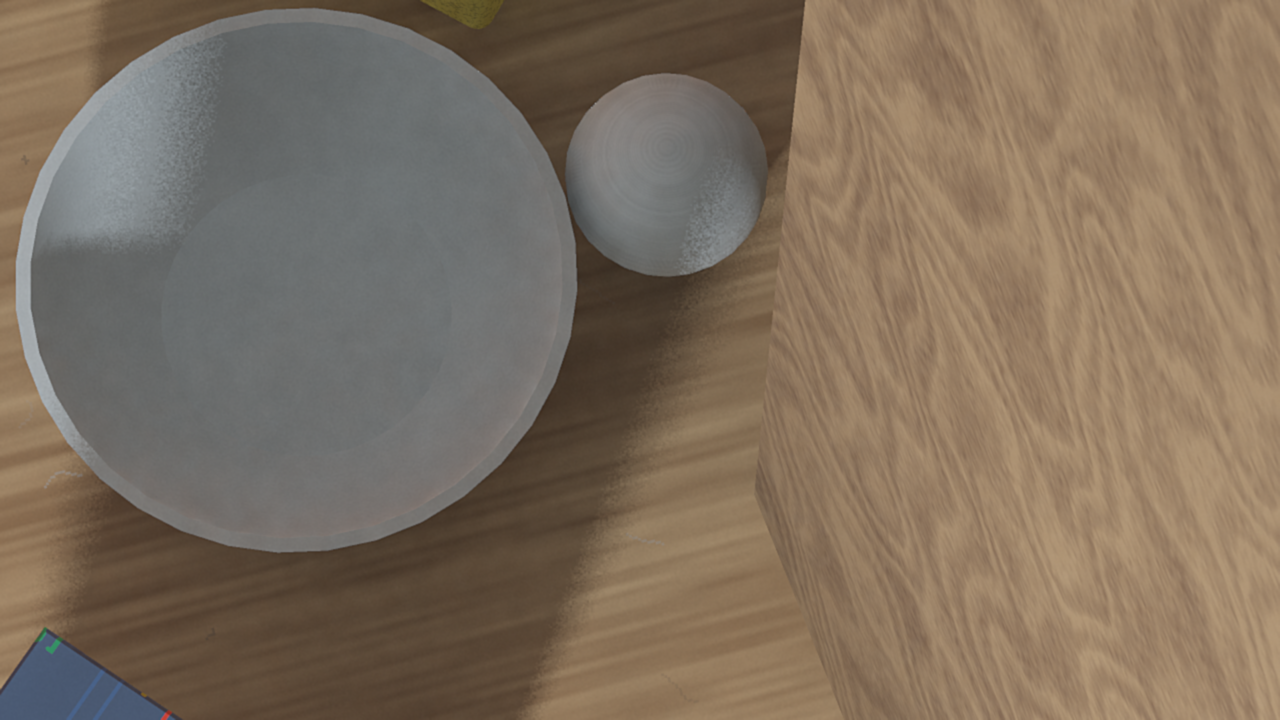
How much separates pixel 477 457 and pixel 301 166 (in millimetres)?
81

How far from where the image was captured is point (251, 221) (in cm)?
106.0

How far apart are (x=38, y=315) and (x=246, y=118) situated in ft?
0.216

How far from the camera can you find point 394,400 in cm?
105.1

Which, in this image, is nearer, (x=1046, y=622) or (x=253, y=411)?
(x=1046, y=622)

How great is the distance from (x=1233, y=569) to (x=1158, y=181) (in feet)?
0.191

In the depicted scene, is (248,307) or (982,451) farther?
(248,307)

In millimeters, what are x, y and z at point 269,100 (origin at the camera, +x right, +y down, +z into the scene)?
(-79, -55, 1055)

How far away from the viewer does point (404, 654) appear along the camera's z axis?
1043mm

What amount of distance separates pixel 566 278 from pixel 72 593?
126 mm

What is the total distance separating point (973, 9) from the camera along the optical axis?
58.5cm

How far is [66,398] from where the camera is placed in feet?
3.365

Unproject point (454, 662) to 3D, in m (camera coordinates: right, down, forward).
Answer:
(-0.039, 0.064, 1.042)

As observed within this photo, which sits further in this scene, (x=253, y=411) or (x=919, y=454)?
(x=253, y=411)

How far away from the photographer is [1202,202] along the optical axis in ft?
1.638

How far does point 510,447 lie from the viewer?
1016mm

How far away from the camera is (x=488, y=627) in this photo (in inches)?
41.10
